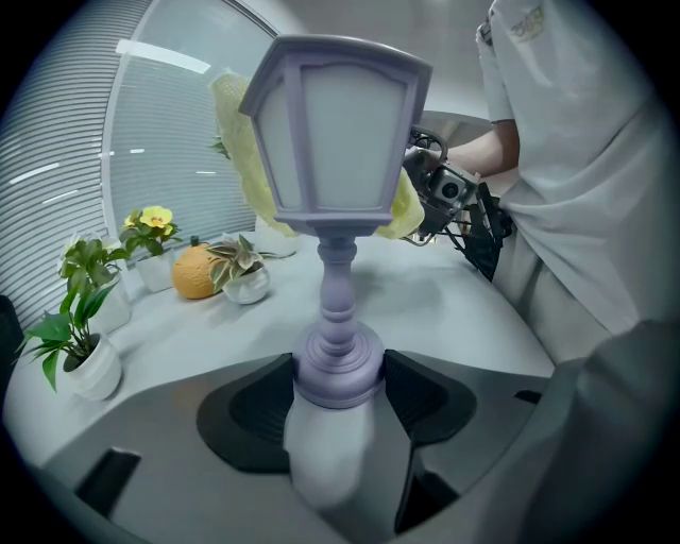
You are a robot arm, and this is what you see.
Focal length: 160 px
Input: How far is the lilac lamp at (x=337, y=139) to the surface at (x=424, y=353)?
Output: 15.7 centimeters
Input: Estimate how far from the lens the lilac lamp at (x=337, y=139) is.
Output: 3.7 centimeters
Input: Depth reading at the surface at (x=274, y=324)?
Output: 15.6 centimeters
Input: The surface at (x=424, y=353) nearer to the lens than the surface at (x=239, y=252)? True or false?
Output: true
Input: How much distance separates the camera from the surface at (x=368, y=334)?
Output: 10.3 centimeters
Input: The surface at (x=477, y=275) — depth?
Output: 27.1 centimeters
Input: Depth estimate for the surface at (x=266, y=272), please.
Output: 19.1 centimeters
